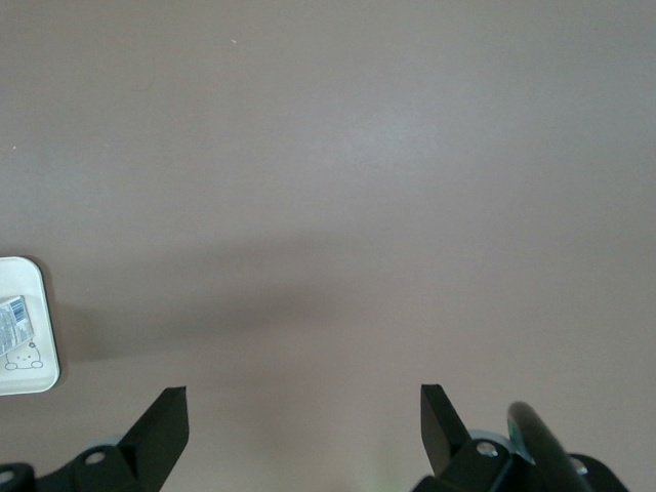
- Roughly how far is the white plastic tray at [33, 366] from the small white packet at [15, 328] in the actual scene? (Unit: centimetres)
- 6.8 centimeters.
